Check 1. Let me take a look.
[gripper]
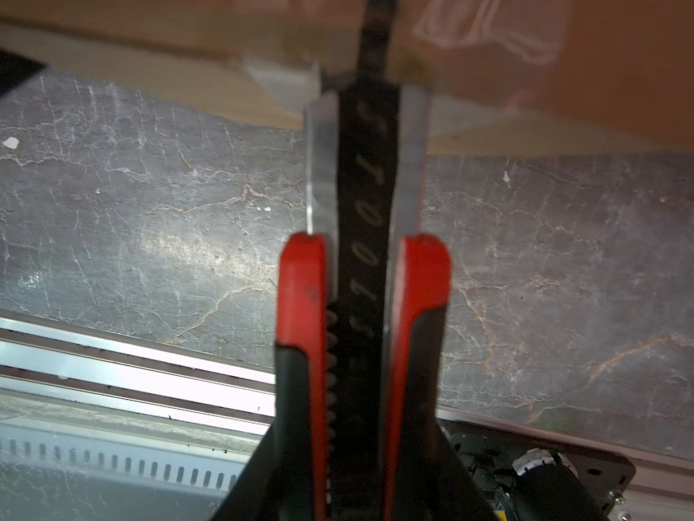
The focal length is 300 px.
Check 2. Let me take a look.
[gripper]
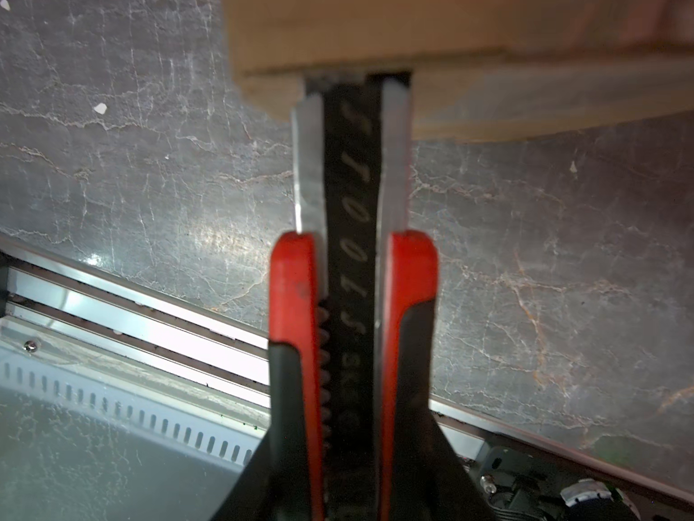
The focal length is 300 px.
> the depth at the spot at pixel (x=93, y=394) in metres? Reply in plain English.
The spot at pixel (x=93, y=394) appears at a camera distance of 0.270 m.
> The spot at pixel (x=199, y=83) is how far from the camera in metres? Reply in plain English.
Looking through the camera, the spot at pixel (x=199, y=83) is about 0.201 m away.
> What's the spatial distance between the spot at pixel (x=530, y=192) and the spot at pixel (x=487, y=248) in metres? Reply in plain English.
The spot at pixel (x=487, y=248) lies at a distance from the spot at pixel (x=530, y=192) of about 0.044 m.
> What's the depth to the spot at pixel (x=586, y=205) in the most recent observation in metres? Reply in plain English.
From the lens, the spot at pixel (x=586, y=205) in the most recent observation is about 0.206 m away.
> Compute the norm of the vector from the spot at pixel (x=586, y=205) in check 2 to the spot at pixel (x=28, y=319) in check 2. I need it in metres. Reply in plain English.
Measured in 3D, the distance from the spot at pixel (x=586, y=205) in check 2 to the spot at pixel (x=28, y=319) in check 2 is 0.440 m.
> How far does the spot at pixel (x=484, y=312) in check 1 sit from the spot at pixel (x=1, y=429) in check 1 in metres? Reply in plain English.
The spot at pixel (x=1, y=429) in check 1 and the spot at pixel (x=484, y=312) in check 1 are 0.395 m apart.
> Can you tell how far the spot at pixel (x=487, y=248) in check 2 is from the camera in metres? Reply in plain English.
The scene depth at the spot at pixel (x=487, y=248) in check 2 is 0.218 m.
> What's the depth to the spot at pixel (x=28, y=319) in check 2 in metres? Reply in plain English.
Looking through the camera, the spot at pixel (x=28, y=319) in check 2 is about 0.257 m away.
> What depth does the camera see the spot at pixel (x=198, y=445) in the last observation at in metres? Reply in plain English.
Looking through the camera, the spot at pixel (x=198, y=445) in the last observation is about 0.276 m away.
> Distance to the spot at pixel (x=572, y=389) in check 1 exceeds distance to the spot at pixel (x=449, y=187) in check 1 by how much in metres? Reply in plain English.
The spot at pixel (x=572, y=389) in check 1 is farther from the camera than the spot at pixel (x=449, y=187) in check 1 by 0.063 m.
